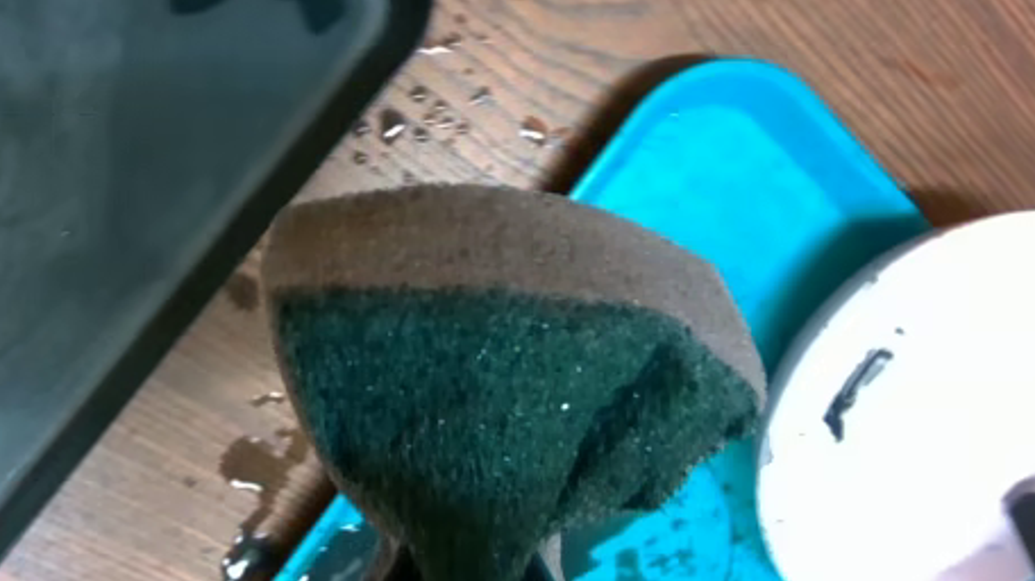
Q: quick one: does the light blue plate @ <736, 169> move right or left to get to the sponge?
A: left
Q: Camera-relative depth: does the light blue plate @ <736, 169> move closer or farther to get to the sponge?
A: closer
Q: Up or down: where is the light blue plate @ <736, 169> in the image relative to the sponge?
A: up
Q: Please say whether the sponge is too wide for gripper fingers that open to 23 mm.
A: yes
